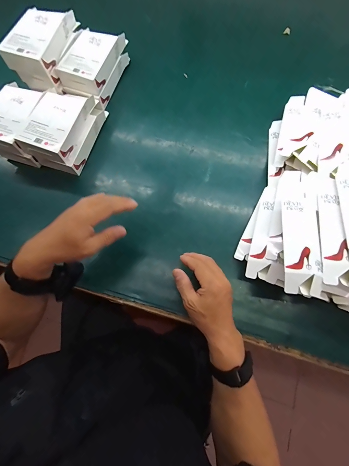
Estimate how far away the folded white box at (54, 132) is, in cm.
46.6
